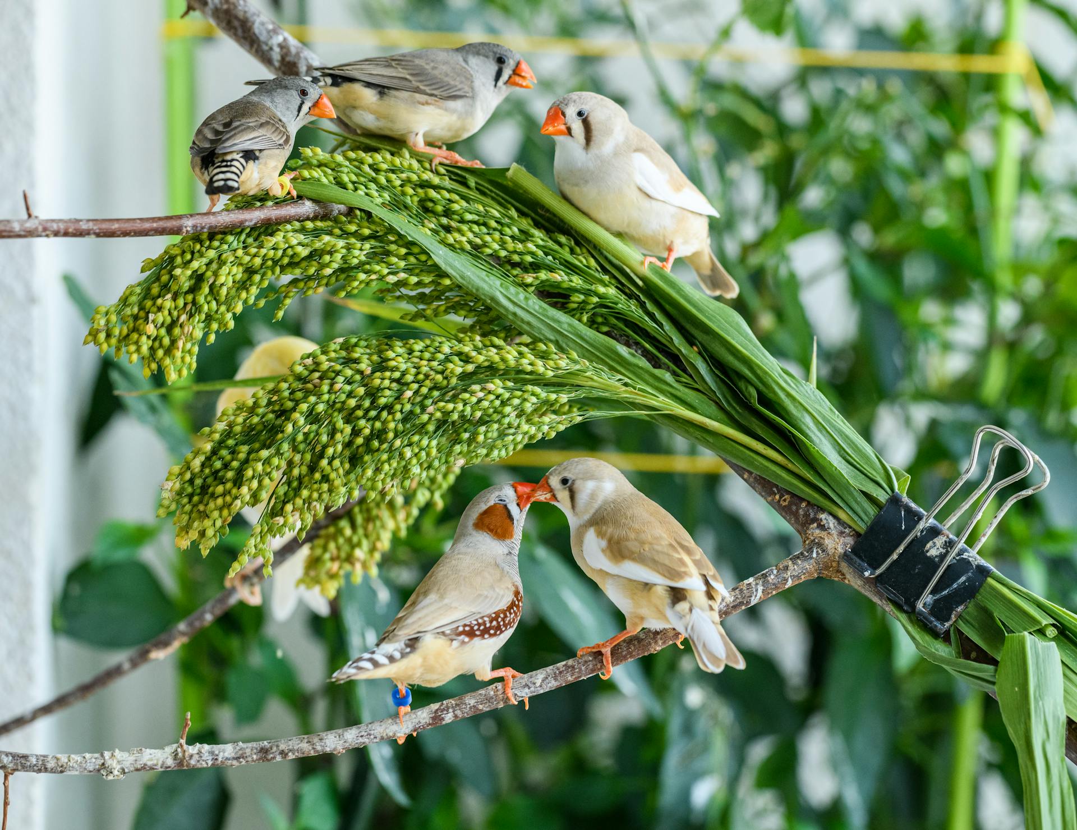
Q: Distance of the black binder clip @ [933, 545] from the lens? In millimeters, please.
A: 444
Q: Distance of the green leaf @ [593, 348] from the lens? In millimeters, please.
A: 457
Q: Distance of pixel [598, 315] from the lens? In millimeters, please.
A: 484
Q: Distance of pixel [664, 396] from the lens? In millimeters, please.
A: 467
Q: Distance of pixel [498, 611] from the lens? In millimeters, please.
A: 421
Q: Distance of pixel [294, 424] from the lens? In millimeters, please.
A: 409
